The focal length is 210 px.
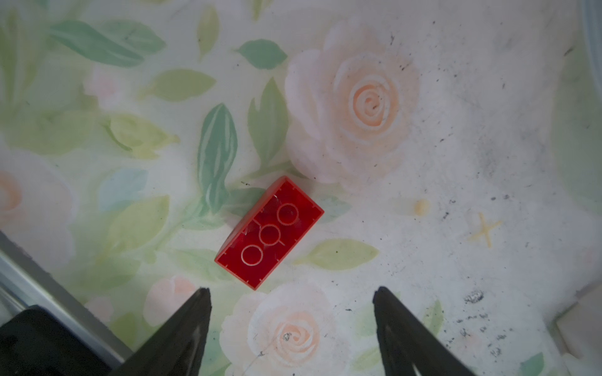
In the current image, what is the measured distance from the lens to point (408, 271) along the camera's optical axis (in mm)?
169

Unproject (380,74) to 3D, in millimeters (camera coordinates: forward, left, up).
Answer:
(136, -55, 65)

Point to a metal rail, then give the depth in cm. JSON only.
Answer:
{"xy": [49, 283], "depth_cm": 13.7}

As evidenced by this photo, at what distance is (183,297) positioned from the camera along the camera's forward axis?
0.150m

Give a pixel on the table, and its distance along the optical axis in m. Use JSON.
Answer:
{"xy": [440, 163], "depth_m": 0.153}

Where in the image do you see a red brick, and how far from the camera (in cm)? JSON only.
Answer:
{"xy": [270, 232], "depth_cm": 12.5}

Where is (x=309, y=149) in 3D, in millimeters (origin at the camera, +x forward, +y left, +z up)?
(140, -10, 20)

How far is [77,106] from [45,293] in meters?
0.116

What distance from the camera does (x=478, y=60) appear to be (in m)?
0.142

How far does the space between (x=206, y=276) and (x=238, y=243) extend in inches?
1.88

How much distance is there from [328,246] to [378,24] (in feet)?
0.459

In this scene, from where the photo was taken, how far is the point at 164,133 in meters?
0.127

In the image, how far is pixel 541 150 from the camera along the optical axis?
16.2 cm

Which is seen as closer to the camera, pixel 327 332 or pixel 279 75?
pixel 279 75

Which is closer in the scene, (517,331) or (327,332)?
(327,332)

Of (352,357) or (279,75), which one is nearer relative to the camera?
(279,75)

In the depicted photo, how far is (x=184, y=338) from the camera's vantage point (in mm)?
71

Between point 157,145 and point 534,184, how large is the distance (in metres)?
0.278

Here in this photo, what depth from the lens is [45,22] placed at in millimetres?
110

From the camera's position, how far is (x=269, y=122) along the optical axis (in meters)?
0.133
